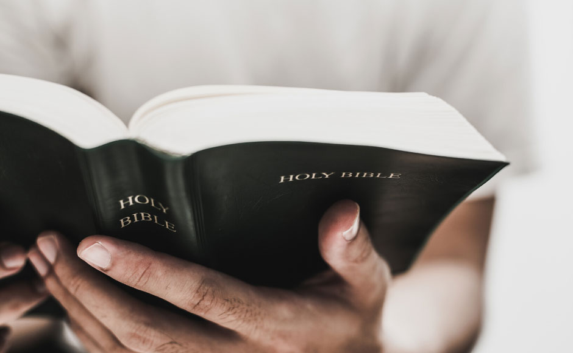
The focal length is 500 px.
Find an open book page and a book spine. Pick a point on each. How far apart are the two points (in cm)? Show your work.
Open book page: at (306, 119), depth ≈ 17.1 cm
Book spine: at (142, 197), depth ≈ 18.5 cm
Offset across the image ≈ 6.7 cm
Depth offset = 18.5 − 17.1 = 1.4 cm
Total distance = √(offset across the image² + depth offset²) = √(6.7² + 1.4²) = 6.8 cm
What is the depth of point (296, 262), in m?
0.244
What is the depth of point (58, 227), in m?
0.220
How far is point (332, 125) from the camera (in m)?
0.173
